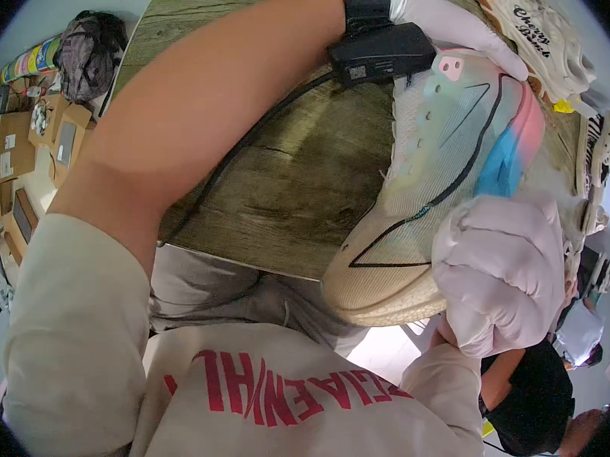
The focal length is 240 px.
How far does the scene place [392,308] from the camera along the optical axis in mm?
127

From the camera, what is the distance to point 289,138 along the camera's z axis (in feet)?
0.617

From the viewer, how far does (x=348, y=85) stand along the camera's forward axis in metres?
0.175

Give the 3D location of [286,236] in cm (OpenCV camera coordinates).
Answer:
(-1.7, 0.8, 22.1)

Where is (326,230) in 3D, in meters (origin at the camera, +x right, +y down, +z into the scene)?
(0.020, 0.002, 0.222)

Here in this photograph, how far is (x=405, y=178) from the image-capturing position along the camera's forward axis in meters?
0.128

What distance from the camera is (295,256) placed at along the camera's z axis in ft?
0.751

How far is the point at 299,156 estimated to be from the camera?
0.195 m

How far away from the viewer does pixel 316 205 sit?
0.697 ft

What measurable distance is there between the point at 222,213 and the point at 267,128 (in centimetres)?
8.6

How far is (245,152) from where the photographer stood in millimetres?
188

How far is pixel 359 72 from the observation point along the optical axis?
0.169 meters

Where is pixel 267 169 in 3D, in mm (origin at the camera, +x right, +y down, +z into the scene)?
(-32, -51, 196)
